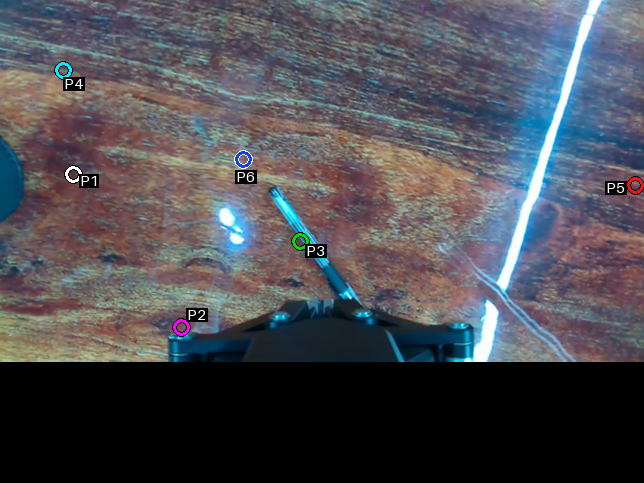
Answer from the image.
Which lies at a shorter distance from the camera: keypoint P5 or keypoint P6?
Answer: keypoint P6
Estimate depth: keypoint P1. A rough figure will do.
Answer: 0.37 meters
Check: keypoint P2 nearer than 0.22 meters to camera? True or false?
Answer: false
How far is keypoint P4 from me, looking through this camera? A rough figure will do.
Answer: 0.35 meters
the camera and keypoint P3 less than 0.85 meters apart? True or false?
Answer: true
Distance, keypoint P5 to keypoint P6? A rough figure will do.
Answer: 0.37 meters
